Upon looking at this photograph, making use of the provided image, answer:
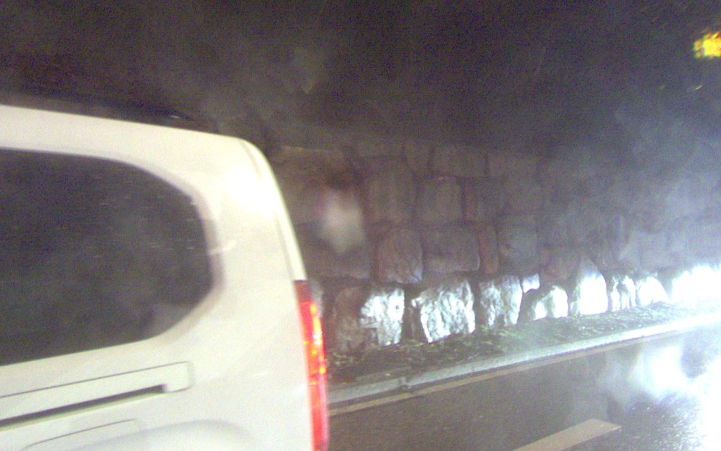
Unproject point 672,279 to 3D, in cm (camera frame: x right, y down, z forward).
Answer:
(631, 104, 1190)

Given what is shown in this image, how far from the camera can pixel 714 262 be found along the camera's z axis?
42.6 feet

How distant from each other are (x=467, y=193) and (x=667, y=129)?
64.1 feet

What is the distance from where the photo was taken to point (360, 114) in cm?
1177

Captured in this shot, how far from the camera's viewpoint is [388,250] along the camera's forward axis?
7.18m

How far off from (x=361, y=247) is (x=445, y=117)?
818cm

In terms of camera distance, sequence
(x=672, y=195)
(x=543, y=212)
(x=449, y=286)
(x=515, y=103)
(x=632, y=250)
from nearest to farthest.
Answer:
(x=449, y=286) < (x=543, y=212) < (x=632, y=250) < (x=672, y=195) < (x=515, y=103)

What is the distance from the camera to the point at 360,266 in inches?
270

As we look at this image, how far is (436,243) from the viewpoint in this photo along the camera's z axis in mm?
7686

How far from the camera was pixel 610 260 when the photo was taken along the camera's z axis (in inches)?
407

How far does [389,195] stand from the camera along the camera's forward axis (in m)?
7.21

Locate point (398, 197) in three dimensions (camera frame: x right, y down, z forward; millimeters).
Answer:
(479, -333, 7340)

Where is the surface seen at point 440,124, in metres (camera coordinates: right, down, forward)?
(1.83, -2.21, 13.49)

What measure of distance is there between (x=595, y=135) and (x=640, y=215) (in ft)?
27.4

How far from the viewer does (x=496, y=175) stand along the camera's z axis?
875 centimetres

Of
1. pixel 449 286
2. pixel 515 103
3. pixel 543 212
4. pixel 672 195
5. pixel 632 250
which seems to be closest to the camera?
pixel 449 286

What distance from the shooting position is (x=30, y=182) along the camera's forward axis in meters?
1.44

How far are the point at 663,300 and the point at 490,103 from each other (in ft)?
27.1

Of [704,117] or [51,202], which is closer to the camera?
[51,202]

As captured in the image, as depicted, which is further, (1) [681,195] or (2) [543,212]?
(1) [681,195]

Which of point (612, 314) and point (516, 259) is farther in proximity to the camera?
point (612, 314)

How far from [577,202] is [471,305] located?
131 inches

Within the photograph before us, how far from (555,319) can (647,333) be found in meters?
1.36
